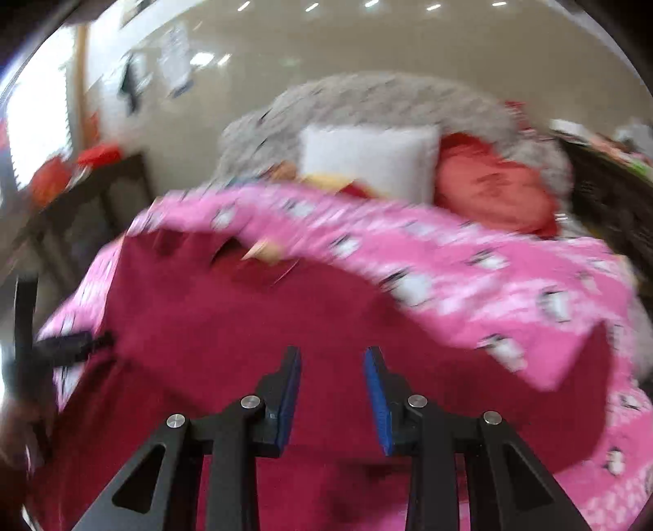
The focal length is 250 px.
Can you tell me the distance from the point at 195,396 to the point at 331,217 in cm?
31.2

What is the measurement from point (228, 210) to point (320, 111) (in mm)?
585

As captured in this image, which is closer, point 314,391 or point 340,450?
point 340,450

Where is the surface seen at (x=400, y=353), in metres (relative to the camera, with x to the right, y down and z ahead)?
(0.053, 0.046, 0.176)

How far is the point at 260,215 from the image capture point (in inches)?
14.47

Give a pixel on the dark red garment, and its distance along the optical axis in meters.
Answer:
[229,327], 0.214 meters

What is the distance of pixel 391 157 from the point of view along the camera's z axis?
0.598 m

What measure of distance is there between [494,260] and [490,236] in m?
0.076

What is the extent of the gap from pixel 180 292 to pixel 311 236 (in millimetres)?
194

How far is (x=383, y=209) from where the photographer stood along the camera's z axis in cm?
41.0

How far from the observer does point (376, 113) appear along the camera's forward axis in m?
0.642

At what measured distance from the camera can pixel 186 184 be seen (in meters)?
1.330

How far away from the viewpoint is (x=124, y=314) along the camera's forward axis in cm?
22.6

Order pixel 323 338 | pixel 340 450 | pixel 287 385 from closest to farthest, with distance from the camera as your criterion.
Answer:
pixel 287 385 < pixel 340 450 < pixel 323 338

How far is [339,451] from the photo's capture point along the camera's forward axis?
136 millimetres

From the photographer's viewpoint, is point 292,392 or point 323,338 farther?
point 323,338

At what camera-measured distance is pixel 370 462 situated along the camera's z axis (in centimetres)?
12.8

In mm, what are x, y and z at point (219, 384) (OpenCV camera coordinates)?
(-87, 76, 180)
